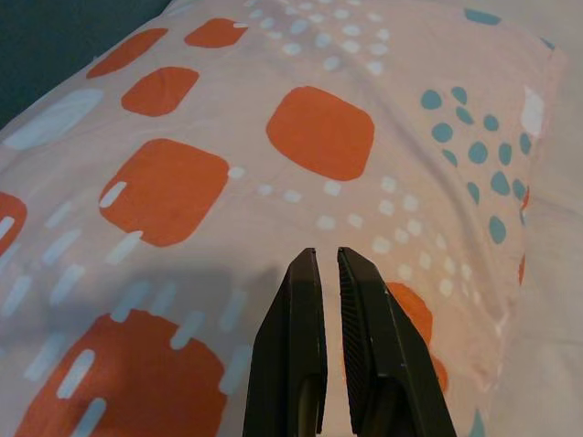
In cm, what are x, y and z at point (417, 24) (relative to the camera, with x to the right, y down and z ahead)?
(9.5, -14.7, 27.6)

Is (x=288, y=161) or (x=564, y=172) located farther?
(x=564, y=172)

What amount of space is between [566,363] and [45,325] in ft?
0.982

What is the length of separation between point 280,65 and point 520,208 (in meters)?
0.165

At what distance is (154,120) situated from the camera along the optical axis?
0.632ft

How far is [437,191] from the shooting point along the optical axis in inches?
7.43

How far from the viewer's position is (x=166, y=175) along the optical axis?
171 millimetres

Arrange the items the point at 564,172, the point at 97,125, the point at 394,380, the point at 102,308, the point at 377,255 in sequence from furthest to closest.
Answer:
the point at 564,172
the point at 97,125
the point at 377,255
the point at 102,308
the point at 394,380

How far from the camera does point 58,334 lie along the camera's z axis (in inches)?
5.11

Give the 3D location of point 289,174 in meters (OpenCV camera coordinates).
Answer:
(-0.001, -0.021, 0.178)

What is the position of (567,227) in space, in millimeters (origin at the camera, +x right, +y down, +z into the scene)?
(228, 7, 306)

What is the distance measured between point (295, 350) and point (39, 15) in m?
0.454

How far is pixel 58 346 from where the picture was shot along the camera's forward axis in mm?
128

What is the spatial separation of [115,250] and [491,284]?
0.581 ft

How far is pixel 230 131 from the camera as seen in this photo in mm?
190

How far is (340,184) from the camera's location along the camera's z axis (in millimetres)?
179

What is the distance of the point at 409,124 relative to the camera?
206 millimetres

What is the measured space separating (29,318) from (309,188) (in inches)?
4.77

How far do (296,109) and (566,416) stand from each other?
247 mm

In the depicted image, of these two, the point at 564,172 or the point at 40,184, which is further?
the point at 564,172

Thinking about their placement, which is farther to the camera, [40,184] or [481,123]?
[481,123]

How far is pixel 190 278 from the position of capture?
0.144m

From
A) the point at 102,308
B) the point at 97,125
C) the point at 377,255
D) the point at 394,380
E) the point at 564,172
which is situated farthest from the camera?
the point at 564,172
